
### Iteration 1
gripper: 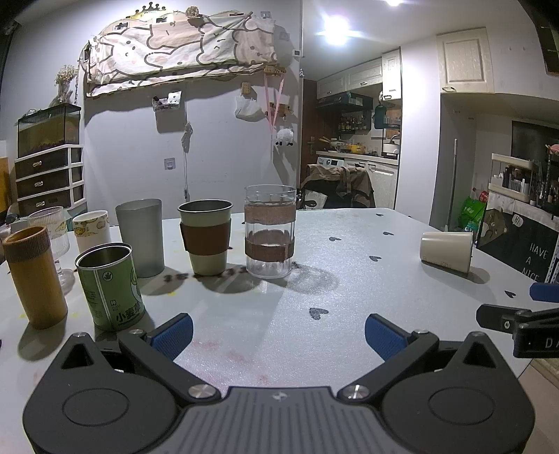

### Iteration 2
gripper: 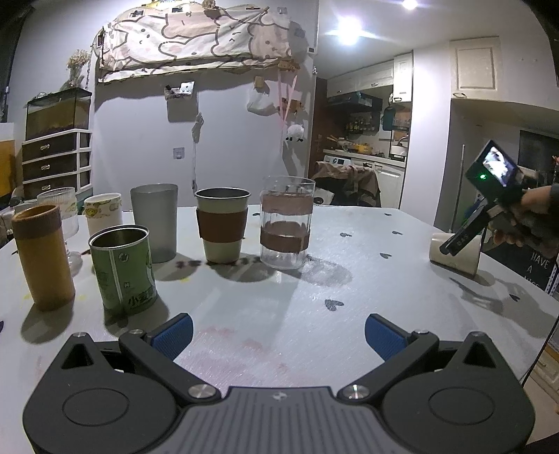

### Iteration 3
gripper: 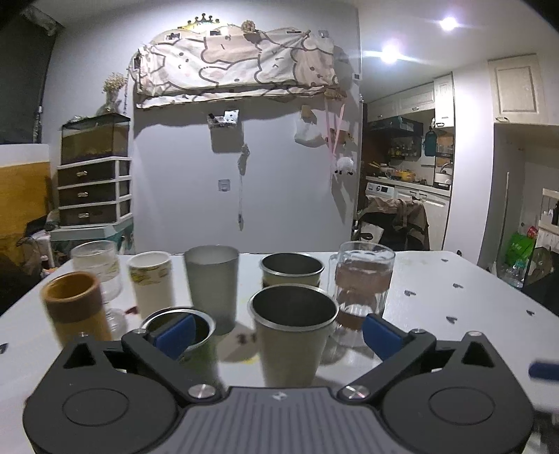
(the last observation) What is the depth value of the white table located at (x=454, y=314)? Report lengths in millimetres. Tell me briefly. Close to 398 millimeters.
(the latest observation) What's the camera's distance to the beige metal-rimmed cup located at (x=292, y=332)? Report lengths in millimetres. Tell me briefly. Looks like 209 millimeters.
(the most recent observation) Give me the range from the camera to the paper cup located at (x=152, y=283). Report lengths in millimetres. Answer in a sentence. The camera is 317 millimeters from the paper cup located at (x=152, y=283).
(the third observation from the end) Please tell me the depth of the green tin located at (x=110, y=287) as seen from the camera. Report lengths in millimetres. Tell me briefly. Estimated at 237 millimeters.
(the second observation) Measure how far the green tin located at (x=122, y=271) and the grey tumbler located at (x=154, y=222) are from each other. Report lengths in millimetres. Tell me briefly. roughly 133 millimeters
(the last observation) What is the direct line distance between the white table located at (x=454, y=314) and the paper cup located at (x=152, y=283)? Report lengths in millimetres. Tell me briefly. Just about 511 millimeters.
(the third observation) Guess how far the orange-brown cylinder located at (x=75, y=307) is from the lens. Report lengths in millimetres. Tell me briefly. Around 188 millimeters.
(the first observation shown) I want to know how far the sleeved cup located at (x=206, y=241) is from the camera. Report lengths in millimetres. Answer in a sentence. It's 367 millimeters away.
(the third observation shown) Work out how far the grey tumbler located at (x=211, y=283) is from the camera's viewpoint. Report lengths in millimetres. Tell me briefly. 318 millimeters from the camera.
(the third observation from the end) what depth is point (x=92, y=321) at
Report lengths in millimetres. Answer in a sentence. Point (x=92, y=321) sits about 261 millimeters away.
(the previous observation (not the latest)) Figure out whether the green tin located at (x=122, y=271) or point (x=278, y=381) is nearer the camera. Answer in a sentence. Point (x=278, y=381) sits closer.
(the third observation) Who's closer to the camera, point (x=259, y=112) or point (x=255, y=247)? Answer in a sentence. It looks like point (x=259, y=112) is nearer.
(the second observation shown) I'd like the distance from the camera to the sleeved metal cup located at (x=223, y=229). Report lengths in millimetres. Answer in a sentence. I'd estimate 368 millimeters.
